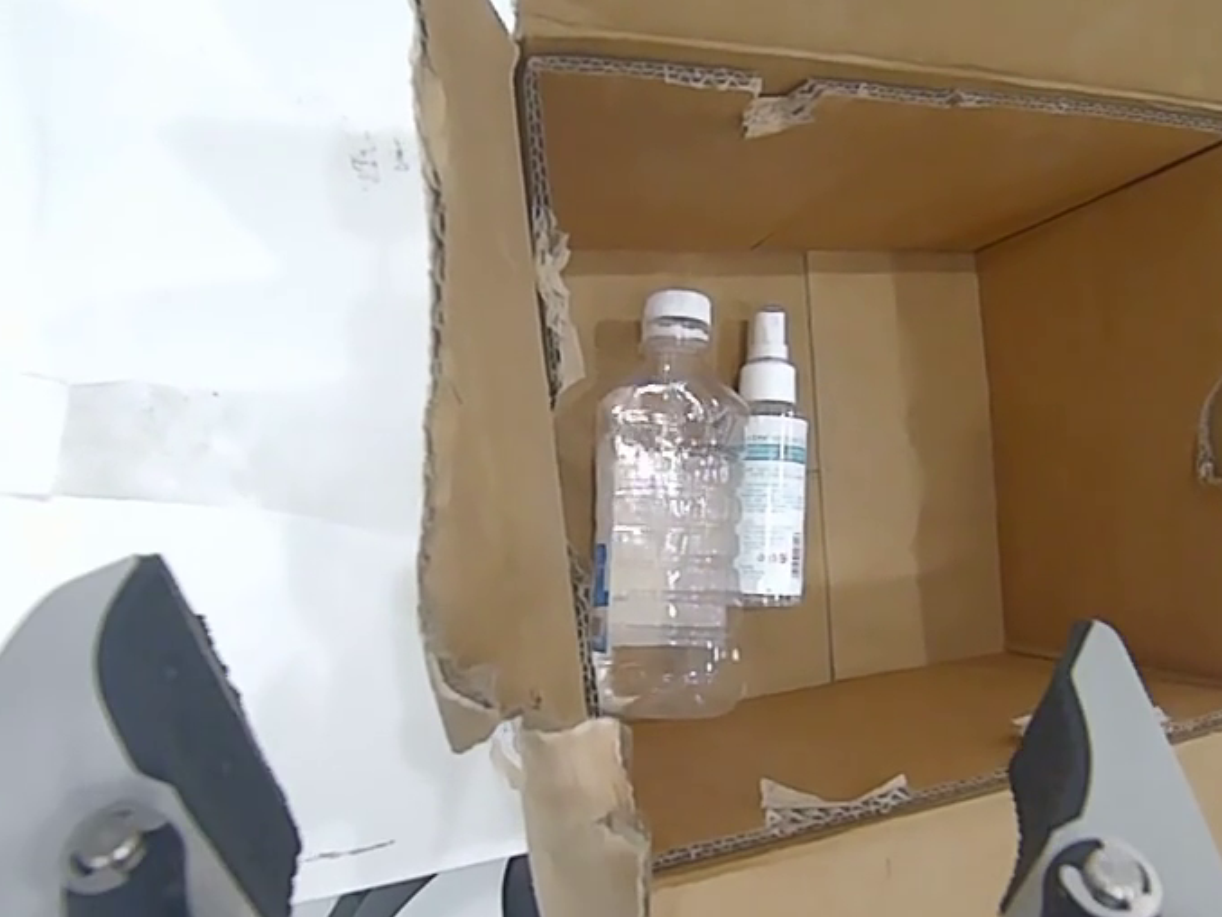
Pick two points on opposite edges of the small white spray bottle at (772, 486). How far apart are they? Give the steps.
Physical size ≈ 13.9 cm
Opposite edges: (771, 605), (774, 307)
Size in pixels = √((774 - 771)² + (605 - 307)²) = 298 px
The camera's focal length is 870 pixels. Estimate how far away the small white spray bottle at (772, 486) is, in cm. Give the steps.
Depth = focal length × physical size / size in pixels = 870 × 13.9 / 298 = 40.6 cm
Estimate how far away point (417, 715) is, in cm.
38.4
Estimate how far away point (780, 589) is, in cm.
39.2
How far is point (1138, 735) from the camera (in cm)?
10.4
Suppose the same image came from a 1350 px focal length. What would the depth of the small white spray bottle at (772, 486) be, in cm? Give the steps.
Depth = focal length × physical size / size in pixels = 1350 × 13.9 / 298 = 63.0 cm
